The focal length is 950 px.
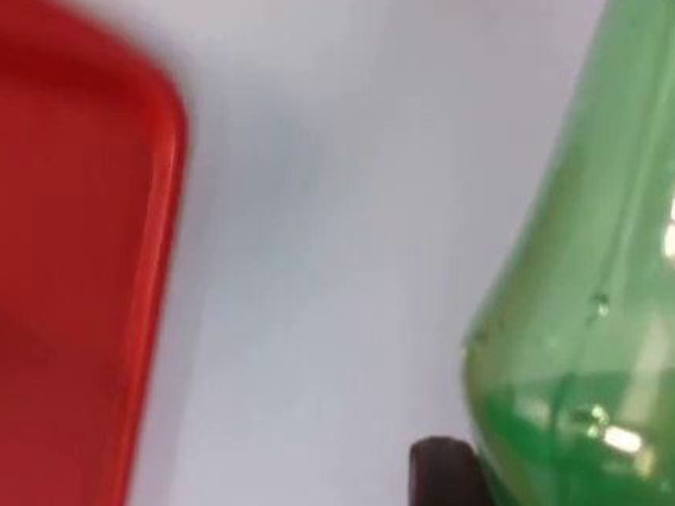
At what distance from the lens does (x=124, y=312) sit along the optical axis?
1.042 ft

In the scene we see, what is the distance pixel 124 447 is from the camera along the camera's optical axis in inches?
12.21

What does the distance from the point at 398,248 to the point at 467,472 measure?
8.75 inches

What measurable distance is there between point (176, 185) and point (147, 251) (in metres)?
0.024

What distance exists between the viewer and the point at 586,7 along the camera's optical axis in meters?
0.338

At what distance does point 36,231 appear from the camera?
0.318 meters

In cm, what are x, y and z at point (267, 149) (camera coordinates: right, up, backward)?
(-2.4, 3.6, -32.7)

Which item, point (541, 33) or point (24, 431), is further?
point (541, 33)

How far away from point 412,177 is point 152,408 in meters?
0.118

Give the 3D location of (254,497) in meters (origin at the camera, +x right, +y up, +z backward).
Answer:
(-0.028, -0.081, -0.317)

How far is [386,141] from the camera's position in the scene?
13.00 inches

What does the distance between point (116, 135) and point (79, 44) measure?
0.105 feet

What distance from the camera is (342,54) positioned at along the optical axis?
33.2 cm

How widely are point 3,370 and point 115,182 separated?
0.237 feet

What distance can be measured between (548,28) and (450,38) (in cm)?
3.5

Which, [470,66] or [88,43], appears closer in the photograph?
[88,43]

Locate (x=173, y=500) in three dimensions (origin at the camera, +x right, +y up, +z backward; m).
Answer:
(-0.054, -0.082, -0.315)

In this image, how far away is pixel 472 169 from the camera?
331 mm

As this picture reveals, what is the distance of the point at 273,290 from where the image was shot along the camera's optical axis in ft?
1.060

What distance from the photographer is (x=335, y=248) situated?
326 mm
